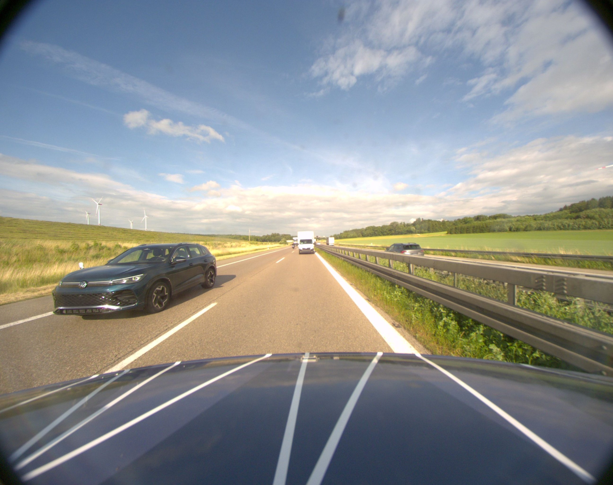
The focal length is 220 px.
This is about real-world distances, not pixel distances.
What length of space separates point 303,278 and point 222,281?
365 centimetres

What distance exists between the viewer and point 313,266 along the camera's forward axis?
1464 cm

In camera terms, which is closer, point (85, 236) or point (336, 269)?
point (336, 269)

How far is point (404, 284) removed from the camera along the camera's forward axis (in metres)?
4.83

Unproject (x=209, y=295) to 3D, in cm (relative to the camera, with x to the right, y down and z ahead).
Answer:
(-327, 169, 714)

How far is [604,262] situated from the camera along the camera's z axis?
1166 centimetres

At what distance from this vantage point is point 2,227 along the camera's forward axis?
3488cm

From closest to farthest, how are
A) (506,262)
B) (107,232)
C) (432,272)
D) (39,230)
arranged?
(432,272) → (506,262) → (39,230) → (107,232)

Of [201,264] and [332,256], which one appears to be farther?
[332,256]

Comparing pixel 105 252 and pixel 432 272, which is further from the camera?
pixel 105 252

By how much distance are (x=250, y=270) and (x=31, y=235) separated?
4437 cm

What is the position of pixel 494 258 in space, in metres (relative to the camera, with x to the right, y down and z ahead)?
(15.88, 1.12, 18.32)

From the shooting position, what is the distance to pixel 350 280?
8925 millimetres

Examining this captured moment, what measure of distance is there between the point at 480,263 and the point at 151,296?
779 inches

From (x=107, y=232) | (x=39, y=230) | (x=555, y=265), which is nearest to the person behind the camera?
(x=555, y=265)

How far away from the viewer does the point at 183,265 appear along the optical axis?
19.6 ft

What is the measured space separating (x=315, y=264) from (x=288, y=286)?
26.3ft

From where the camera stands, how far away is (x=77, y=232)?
146 feet

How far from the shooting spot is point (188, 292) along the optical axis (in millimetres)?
6234

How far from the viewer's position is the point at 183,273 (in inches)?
239

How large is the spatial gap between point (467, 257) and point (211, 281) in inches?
921

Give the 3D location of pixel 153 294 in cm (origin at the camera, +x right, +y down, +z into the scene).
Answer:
(-349, 112, 488)

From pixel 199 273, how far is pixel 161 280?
1809 mm
